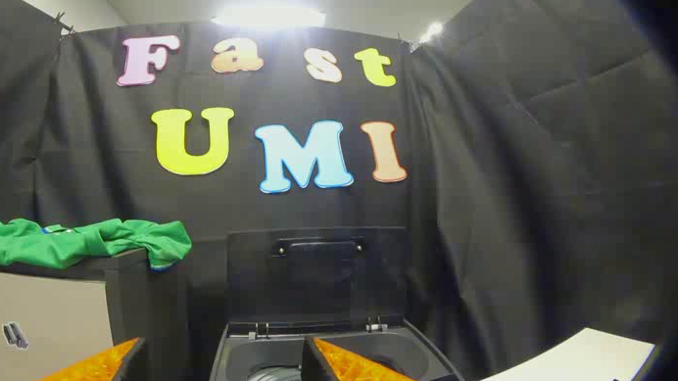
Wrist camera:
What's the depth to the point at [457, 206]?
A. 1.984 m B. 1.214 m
B. 1.214 m

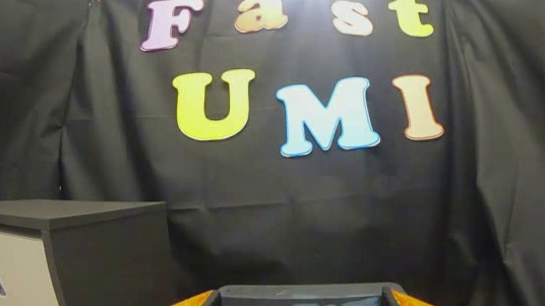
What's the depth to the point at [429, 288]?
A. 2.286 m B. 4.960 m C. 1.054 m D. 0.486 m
C. 1.054 m

